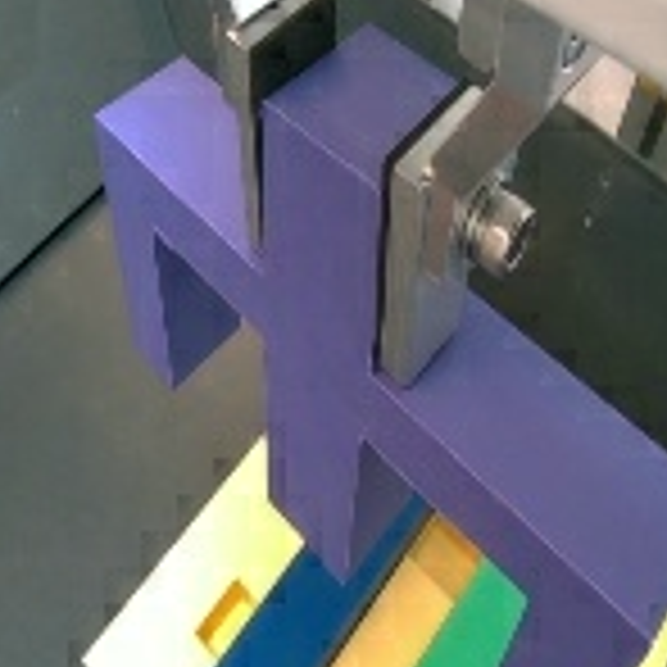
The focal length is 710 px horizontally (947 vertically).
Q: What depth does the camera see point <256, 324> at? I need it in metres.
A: 0.170 metres
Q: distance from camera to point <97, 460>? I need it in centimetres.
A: 46.6 centimetres
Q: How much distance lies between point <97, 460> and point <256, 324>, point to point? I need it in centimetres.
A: 33.4 centimetres
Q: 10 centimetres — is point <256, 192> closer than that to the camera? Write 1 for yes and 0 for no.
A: 0
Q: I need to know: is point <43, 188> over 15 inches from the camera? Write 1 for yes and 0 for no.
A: 1
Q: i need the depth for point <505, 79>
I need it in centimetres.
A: 11.0 centimetres
